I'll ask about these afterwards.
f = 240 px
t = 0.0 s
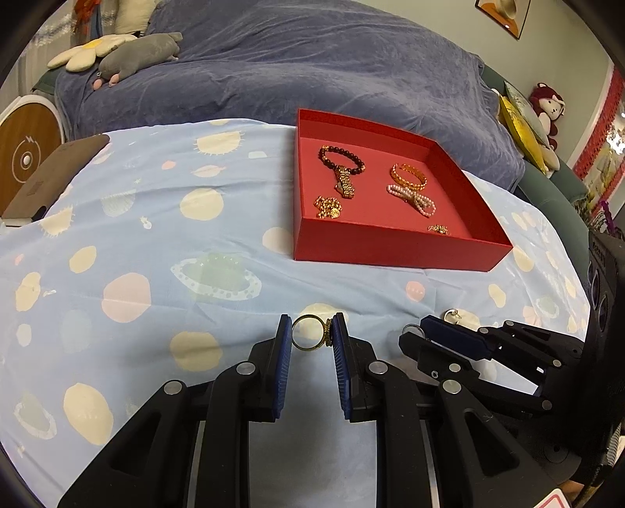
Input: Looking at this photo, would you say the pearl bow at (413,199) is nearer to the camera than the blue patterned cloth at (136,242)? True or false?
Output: false
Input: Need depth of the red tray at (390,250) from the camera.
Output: 19.5 centimeters
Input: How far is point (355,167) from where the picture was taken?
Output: 31.1 centimeters
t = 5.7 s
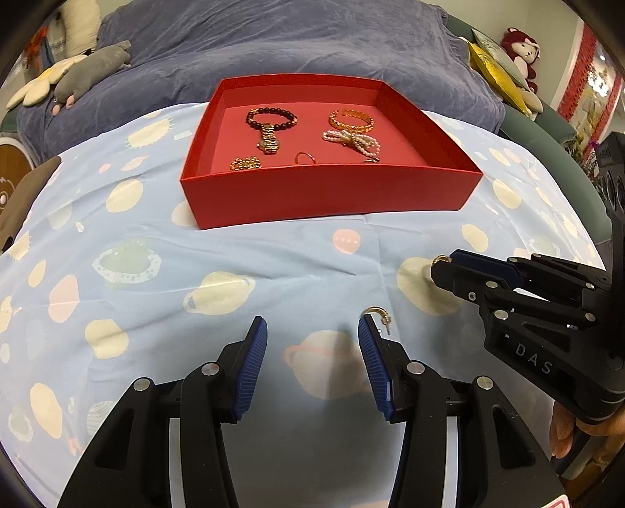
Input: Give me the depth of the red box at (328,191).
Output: 15.9 centimeters
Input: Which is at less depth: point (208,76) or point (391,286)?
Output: point (391,286)
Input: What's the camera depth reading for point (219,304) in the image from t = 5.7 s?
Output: 13.6 centimeters
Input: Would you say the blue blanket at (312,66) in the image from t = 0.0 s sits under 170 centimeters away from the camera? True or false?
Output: true
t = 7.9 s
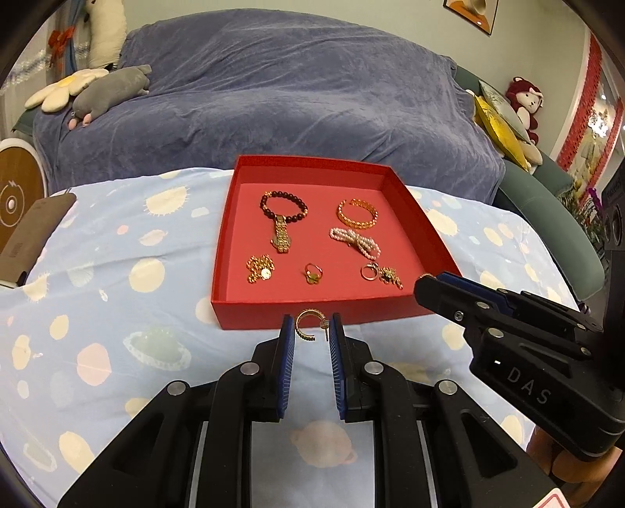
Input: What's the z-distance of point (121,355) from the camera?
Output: 15.5 centimeters
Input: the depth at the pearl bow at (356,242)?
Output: 28.6 centimeters
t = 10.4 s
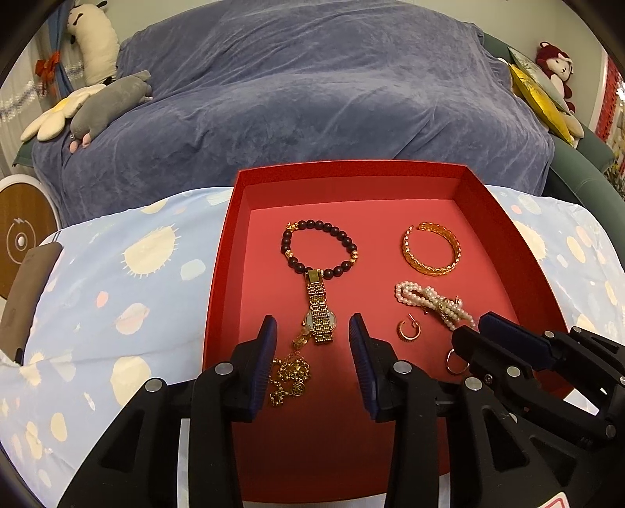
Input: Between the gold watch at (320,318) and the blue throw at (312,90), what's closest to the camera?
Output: the gold watch
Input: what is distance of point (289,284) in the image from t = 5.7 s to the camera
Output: 15.0 centimeters
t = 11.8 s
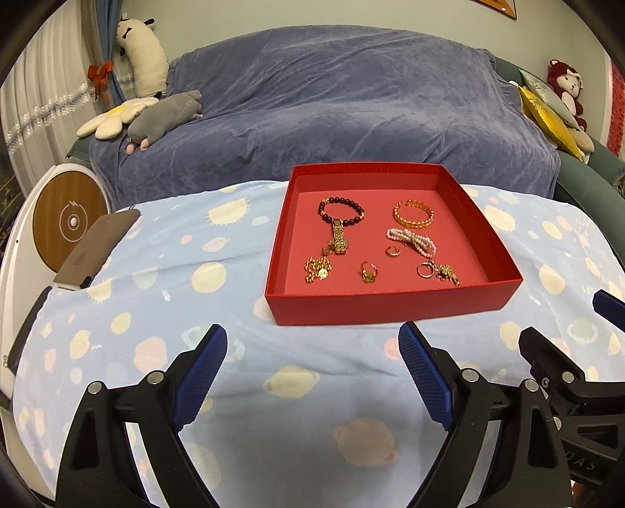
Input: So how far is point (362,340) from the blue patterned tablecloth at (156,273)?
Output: 26.6 centimeters
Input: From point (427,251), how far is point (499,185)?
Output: 80.3 centimeters
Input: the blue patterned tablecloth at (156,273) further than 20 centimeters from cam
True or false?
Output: true
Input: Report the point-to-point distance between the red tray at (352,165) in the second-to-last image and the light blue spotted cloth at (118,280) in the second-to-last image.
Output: 26.0 centimeters
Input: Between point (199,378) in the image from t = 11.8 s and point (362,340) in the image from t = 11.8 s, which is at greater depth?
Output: point (362,340) in the image from t = 11.8 s
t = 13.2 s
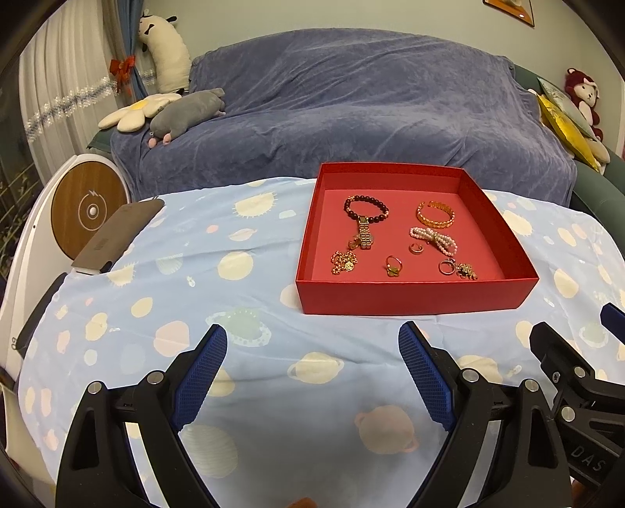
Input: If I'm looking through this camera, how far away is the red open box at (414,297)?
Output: 19.1 centimeters
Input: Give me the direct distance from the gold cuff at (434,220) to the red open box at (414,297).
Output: 16.8 centimeters
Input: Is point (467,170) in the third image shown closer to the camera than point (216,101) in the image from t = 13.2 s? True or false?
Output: true
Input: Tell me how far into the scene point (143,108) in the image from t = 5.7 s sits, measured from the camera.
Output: 52.2 centimeters
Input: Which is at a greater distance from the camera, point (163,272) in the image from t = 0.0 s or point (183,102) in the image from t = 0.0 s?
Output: point (183,102) in the image from t = 0.0 s
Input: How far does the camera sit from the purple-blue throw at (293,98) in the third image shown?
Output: 74.0 centimeters
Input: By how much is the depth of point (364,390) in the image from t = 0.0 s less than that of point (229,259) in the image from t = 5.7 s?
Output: 8.1 centimeters
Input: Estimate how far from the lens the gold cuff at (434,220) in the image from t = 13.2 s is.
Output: 30.6 centimeters
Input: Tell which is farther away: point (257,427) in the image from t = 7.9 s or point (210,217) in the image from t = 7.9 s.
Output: point (210,217) in the image from t = 7.9 s
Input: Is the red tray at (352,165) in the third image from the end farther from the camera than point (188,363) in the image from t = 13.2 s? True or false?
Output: true
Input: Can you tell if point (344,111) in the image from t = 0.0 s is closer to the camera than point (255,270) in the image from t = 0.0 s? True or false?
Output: false
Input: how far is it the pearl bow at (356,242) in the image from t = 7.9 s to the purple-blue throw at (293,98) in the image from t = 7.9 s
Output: 74.8 centimeters
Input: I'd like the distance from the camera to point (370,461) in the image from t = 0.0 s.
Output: 11.4 centimeters
